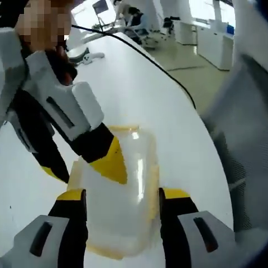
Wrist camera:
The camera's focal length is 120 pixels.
Question: Which of the surface at column 115, row 102 and the surface at column 74, row 46 is at the greater distance from the camera? Reply in plain English.
Answer: The surface at column 74, row 46.

Question: Say how far the surface at column 74, row 46 is from the surface at column 91, row 175. Reply in plain English.
Answer: Around 3686 millimeters, point to point.

Question: the depth at the surface at column 203, row 140? Reply in plain English.
Answer: The depth is 220 millimeters.

Question: Please report the distance between the lens and the surface at column 137, row 73. Reply in plain English.
Answer: Its depth is about 392 millimeters.

Question: Please tell me the depth of the surface at column 176, row 134 as seen from the camera. Reply in plain English.
Answer: Its depth is about 239 millimeters.

Question: Please give distance of the surface at column 136, row 81 from the surface at column 137, row 73. Reply in plain English.
Answer: My estimate is 59 millimeters.

Question: Say the depth of the surface at column 136, row 81. Reply in plain English.
Answer: Around 362 millimeters.

Question: how far is the surface at column 115, row 102 from the surface at column 176, row 134 in real life
Reply in plain English.
Answer: Straight line: 186 millimeters.

